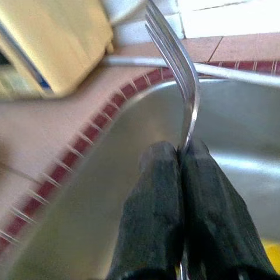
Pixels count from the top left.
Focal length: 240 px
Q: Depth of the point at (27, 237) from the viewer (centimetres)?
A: I'd say 21.8 cm.
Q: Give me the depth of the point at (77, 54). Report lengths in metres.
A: The point at (77, 54) sits about 0.306 m away.
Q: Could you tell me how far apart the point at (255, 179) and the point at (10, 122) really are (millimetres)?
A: About 348 mm.
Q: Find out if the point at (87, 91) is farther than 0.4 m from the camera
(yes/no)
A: No.
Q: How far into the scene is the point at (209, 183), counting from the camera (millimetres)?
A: 65 mm.
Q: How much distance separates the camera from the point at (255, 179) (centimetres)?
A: The depth is 30.3 cm.
